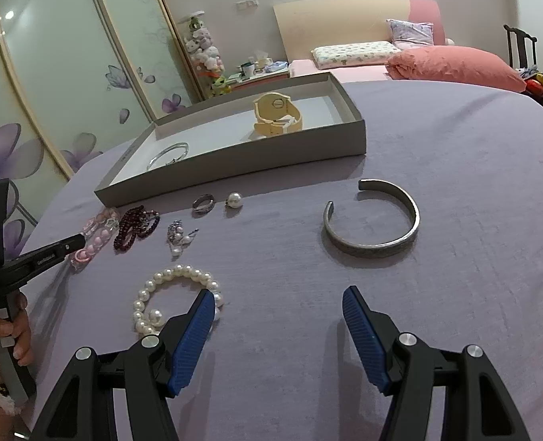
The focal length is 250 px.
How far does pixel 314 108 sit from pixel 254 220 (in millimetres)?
204

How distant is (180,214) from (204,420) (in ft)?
0.583

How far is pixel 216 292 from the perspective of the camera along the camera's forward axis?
0.493ft

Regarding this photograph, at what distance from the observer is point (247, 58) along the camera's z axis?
1.838 m

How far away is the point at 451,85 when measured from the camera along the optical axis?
0.300 m

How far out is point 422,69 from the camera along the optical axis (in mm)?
762

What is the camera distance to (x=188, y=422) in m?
0.096

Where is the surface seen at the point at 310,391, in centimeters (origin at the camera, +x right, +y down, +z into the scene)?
(1.9, 8.3, 9.8)

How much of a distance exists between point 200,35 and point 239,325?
7.113 ft

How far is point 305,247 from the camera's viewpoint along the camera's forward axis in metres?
0.160

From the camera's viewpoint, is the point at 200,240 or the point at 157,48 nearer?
the point at 200,240

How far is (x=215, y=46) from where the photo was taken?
5.743ft

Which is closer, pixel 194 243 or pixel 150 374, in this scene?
pixel 150 374

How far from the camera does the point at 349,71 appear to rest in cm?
133.5

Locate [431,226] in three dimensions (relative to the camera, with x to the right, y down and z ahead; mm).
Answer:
(107, 3, 141)

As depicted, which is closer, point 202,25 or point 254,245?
point 254,245

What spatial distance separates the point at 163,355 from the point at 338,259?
11.3cm

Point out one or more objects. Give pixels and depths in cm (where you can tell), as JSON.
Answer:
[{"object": "pearl stud", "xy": [234, 200], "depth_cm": 20.2}, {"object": "cream watch", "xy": [278, 116]}, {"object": "ring", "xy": [203, 203]}, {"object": "silver cuff", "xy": [377, 249], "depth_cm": 13.5}, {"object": "pearl bracelet", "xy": [176, 285]}]
